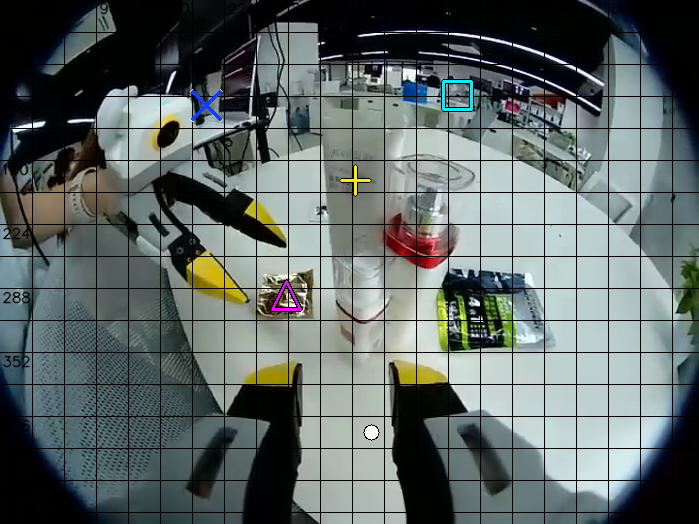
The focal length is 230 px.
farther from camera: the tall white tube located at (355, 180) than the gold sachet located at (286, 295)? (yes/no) No.
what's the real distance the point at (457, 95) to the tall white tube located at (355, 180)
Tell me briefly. That's roughly 5579 mm.
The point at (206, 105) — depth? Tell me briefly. Maybe 3360 mm.
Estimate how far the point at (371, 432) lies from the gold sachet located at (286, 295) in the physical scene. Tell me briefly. roughly 167 mm
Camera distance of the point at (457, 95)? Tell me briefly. Depth: 3646 mm.
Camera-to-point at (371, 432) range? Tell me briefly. 147 mm, roughly.
